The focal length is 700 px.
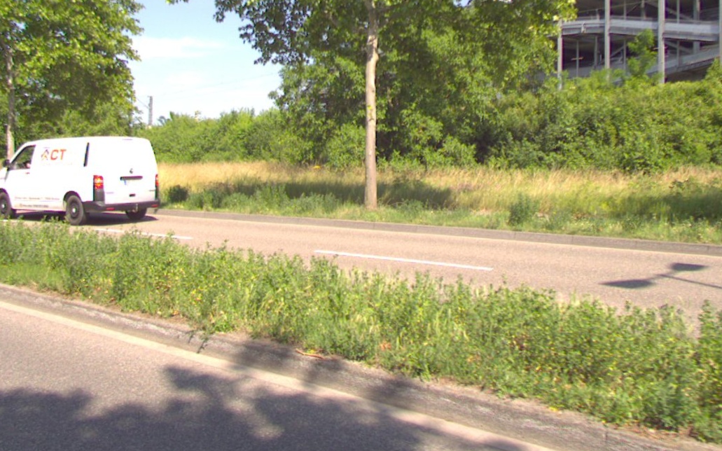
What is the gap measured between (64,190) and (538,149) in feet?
91.3

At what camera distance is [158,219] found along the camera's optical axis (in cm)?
1694

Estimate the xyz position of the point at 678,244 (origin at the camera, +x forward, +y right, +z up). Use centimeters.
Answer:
(1084, 473, -25)

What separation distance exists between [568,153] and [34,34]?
2501 centimetres

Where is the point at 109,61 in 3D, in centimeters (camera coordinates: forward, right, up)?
(2335, -873, 552)

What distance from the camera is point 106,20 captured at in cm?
2388

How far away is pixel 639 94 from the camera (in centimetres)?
3902

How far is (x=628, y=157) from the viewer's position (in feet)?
99.0

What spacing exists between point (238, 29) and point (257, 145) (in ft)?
127

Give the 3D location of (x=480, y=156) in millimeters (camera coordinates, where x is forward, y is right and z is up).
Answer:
(40755, 6877, 3927)

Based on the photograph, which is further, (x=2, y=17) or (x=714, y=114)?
(x=714, y=114)

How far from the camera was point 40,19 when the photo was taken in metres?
22.6

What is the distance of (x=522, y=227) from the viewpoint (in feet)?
41.0

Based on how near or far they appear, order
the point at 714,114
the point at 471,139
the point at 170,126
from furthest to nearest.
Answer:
the point at 170,126, the point at 471,139, the point at 714,114

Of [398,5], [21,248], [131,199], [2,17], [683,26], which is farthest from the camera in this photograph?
[683,26]

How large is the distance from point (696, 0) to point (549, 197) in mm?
58231

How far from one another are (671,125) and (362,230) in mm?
25757

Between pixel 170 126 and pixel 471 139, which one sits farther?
pixel 170 126

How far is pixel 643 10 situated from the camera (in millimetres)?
70906

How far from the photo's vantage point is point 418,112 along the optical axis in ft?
115

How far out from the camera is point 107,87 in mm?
24811

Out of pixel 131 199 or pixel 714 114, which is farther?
pixel 714 114

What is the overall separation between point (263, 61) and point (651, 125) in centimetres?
1986
